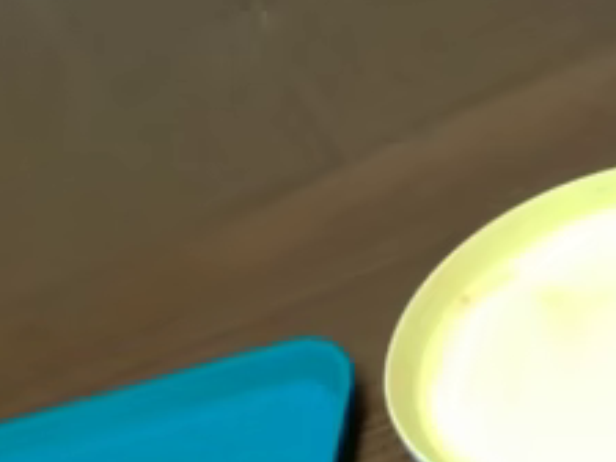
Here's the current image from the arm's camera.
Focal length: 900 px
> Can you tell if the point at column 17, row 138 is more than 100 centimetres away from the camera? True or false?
False
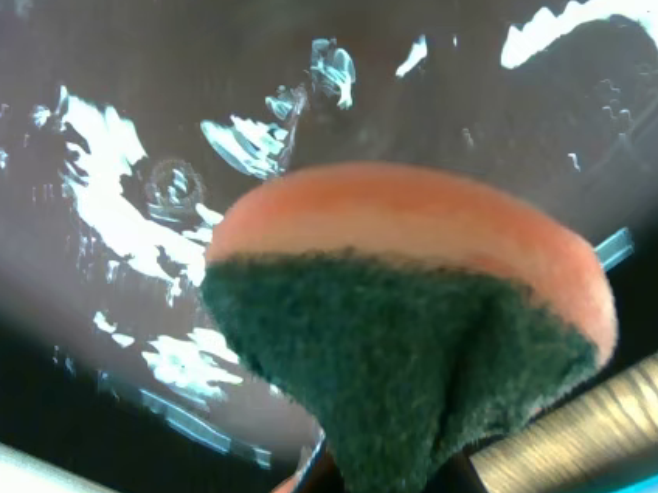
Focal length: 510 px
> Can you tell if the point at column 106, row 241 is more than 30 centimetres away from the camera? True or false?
False
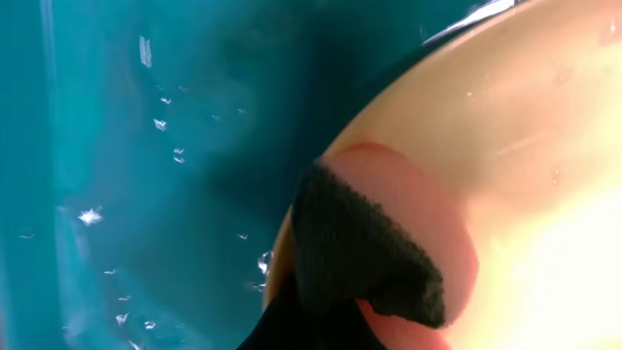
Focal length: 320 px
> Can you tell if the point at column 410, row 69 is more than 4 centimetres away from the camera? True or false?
True
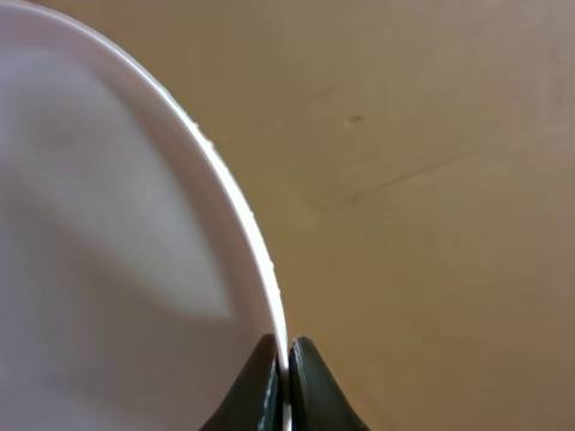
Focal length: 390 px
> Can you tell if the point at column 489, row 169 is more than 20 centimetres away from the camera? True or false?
True
